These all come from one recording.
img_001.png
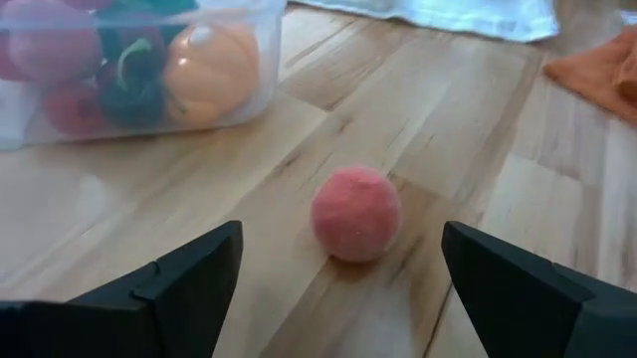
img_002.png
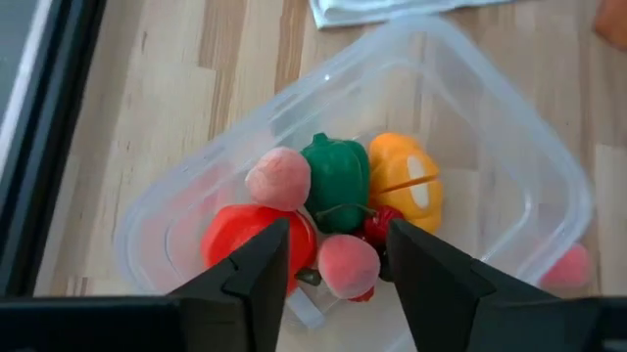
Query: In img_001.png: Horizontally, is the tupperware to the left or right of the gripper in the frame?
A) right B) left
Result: B
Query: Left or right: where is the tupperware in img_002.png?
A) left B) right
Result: B
